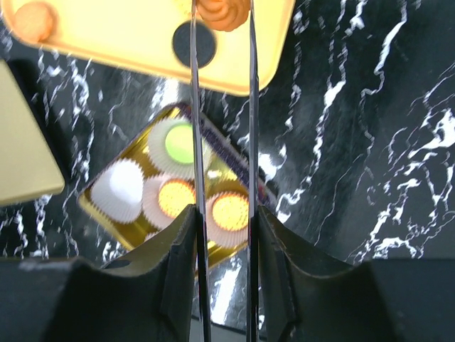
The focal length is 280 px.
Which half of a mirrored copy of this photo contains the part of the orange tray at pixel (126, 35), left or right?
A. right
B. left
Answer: A. right
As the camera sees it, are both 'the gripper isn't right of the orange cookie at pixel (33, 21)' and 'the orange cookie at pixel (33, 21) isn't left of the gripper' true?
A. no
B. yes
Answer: A. no
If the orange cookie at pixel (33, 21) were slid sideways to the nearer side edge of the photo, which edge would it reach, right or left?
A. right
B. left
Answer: B. left
